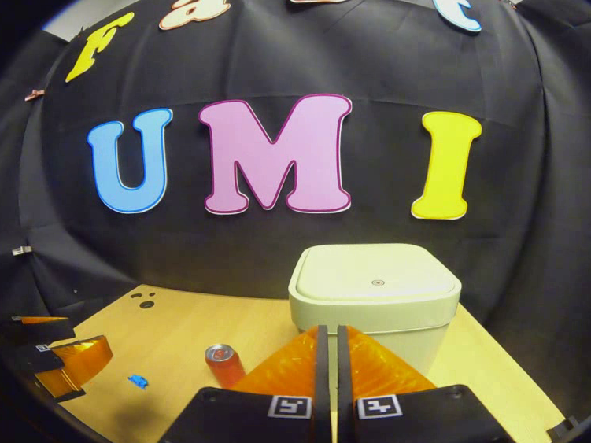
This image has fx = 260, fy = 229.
How far is the can seen at (225, 364) from me, looking through this camera?
A. 69.7cm B. 8.1cm C. 34.0cm D. 16.6cm
Answer:
C. 34.0cm
How far away from the viewer does the surface at (450, 229) sit?
A. 21.6cm B. 35.0cm C. 56.7cm
Answer:
C. 56.7cm
Depth of the surface at (422, 190) from the viewer?
A. 160.1cm B. 93.3cm C. 54.3cm D. 274.8cm
Answer:
C. 54.3cm
Range to the surface at (175, 334)?
A. 56.0cm B. 33.1cm
Answer:
A. 56.0cm
How far is the surface at (365, 126) from where the picture was taken?
A. 51.0cm B. 25.4cm
Answer:
A. 51.0cm
the depth at the surface at (513, 218)?
A. 188.9cm B. 27.6cm C. 52.4cm D. 99.5cm
Answer:
C. 52.4cm
Based on this photo, what's the distance between the surface at (365, 126) and the can seen at (225, 364)?
A. 19.1cm B. 104.9cm C. 33.7cm D. 59.5cm
Answer:
D. 59.5cm
I'd like the distance from the camera to the surface at (203, 185).
A. 60.2cm B. 122.1cm
Answer:
A. 60.2cm
